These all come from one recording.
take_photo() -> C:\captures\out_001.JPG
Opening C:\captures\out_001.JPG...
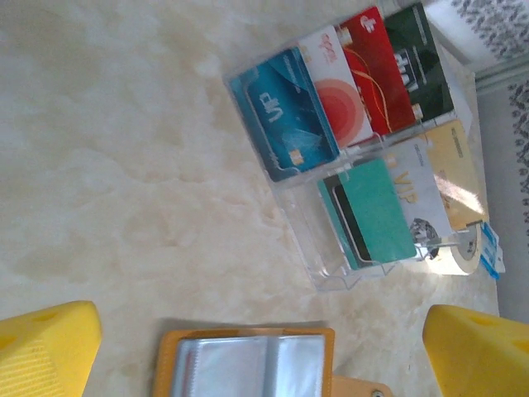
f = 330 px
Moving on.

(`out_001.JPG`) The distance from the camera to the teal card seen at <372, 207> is 0.26 meters.
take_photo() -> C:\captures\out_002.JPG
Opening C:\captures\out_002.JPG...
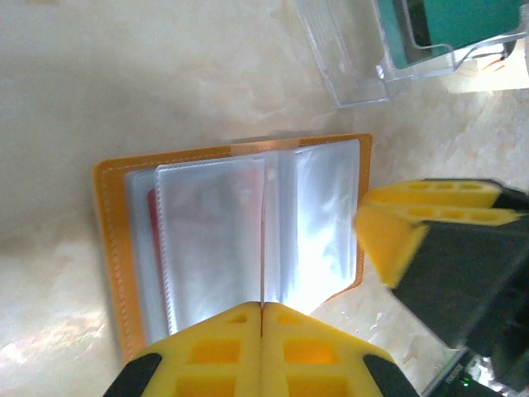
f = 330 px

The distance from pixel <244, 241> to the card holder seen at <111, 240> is 0.06 meters.
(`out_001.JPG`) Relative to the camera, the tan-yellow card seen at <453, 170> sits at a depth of 0.26 meters.
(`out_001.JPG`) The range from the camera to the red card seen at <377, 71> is 0.24 meters.
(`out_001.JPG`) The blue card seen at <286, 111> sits 0.24 meters from the camera.
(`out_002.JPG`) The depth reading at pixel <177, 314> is 0.13 meters.
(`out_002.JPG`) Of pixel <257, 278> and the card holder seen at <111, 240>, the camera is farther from pixel <257, 278>.
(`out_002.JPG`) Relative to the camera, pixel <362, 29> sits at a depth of 0.18 meters.
